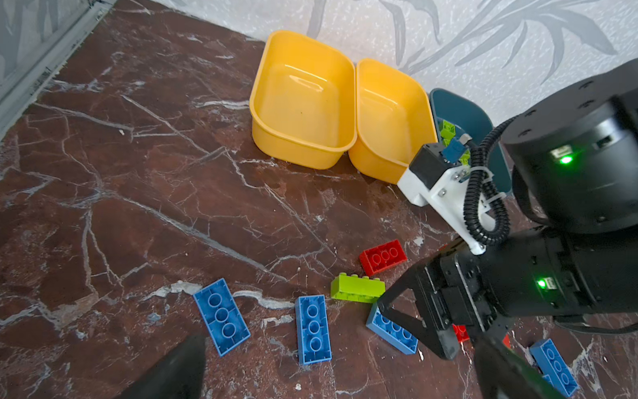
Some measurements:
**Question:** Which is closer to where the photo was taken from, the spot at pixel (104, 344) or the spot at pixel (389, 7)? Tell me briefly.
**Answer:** The spot at pixel (104, 344), it seems.

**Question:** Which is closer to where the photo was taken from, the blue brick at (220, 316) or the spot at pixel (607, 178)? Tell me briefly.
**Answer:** The spot at pixel (607, 178), it seems.

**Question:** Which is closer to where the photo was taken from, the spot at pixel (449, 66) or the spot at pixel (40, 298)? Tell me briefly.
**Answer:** The spot at pixel (40, 298), it seems.

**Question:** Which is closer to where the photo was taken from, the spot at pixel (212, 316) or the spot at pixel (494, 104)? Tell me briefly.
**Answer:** The spot at pixel (212, 316), it seems.

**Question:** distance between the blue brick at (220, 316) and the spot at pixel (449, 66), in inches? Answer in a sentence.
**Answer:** They're about 26.1 inches apart.

